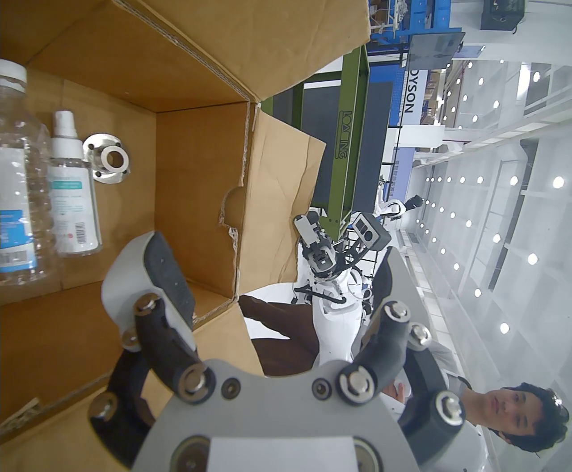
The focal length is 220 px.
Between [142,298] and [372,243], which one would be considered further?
[372,243]

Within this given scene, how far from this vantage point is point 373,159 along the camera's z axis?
4.037 feet

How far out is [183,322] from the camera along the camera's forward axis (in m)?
0.088

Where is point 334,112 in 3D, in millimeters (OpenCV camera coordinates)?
(324, -724, 1211)

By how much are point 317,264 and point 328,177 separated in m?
0.989

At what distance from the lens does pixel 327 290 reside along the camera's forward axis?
430 millimetres

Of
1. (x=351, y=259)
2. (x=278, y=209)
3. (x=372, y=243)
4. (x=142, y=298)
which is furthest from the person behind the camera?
(x=351, y=259)

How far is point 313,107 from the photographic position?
1243 mm

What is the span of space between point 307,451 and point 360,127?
1198 millimetres

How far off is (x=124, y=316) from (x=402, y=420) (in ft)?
0.340

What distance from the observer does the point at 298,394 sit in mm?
56

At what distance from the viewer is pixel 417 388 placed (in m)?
0.069

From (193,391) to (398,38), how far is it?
5745 mm

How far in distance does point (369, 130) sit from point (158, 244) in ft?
4.611

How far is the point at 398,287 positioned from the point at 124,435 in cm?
11.4

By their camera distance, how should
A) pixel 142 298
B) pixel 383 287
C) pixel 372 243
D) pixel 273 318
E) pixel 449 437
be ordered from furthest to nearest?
1. pixel 273 318
2. pixel 372 243
3. pixel 383 287
4. pixel 142 298
5. pixel 449 437

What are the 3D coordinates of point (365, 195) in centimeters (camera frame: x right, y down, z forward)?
(52.5, -25.8, 127.5)

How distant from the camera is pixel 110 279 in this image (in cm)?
7.9

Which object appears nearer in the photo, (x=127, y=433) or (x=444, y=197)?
(x=127, y=433)

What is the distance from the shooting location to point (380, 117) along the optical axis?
118.0 centimetres

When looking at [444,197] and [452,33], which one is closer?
[452,33]

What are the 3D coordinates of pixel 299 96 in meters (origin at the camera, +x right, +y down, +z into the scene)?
(0.116, -0.758, 1.117)

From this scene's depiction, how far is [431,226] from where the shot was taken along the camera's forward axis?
6.198 metres
